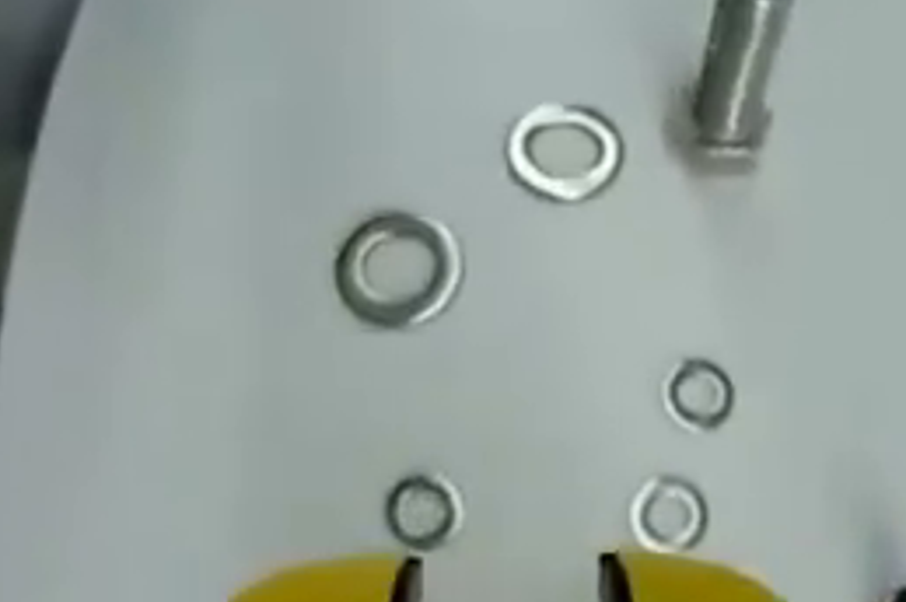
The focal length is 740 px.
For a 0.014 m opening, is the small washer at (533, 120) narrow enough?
no
